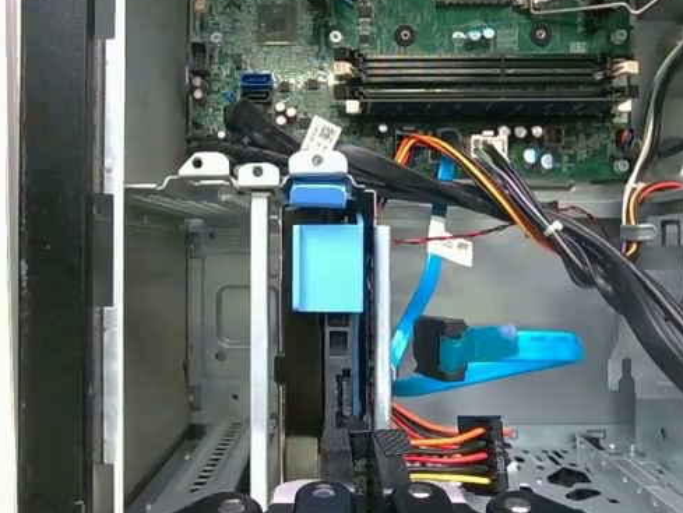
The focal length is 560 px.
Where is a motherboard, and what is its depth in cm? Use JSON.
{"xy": [377, 18], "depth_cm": 31.0}
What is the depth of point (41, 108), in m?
0.15
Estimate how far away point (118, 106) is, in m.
0.16
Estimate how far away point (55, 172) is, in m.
0.15
